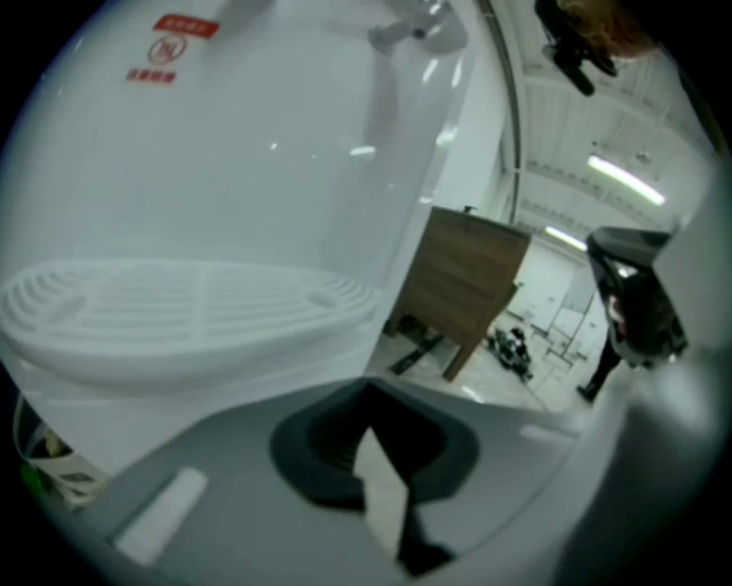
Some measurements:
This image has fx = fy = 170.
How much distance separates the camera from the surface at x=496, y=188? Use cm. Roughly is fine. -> Around 239 cm.
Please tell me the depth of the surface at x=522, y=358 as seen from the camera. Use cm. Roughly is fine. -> Around 113 cm.
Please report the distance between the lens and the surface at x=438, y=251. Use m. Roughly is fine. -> Around 0.78 m.
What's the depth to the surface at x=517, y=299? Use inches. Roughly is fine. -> Around 182 in.
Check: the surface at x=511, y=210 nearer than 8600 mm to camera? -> Yep.
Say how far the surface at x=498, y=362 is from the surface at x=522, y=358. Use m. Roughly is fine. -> Around 0.28 m.
